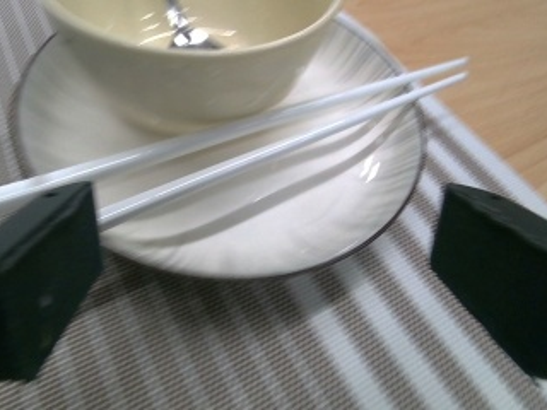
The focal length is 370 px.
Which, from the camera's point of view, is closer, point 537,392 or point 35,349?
point 35,349

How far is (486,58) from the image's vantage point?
275mm

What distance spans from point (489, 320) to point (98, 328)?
4.87 inches

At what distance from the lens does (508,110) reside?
246 millimetres

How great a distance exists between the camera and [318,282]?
6.27 inches

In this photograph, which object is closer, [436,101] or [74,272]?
[74,272]

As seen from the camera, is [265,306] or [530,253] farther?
[265,306]

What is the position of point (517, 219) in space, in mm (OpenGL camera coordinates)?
(48, -3, -78)

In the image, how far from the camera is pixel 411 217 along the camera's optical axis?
0.186m

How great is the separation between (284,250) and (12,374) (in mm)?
103

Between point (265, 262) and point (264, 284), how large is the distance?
0.019 meters

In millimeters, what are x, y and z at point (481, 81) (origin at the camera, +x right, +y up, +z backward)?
(138, 83, -259)

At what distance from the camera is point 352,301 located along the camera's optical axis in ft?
0.516

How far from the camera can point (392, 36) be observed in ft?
0.890

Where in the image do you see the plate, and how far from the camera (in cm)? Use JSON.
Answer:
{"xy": [265, 231], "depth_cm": 15.8}

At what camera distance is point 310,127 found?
0.196 m

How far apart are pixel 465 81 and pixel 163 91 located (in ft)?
0.706

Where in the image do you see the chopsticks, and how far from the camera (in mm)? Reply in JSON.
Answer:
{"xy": [245, 156], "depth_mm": 176}

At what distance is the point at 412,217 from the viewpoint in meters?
0.187
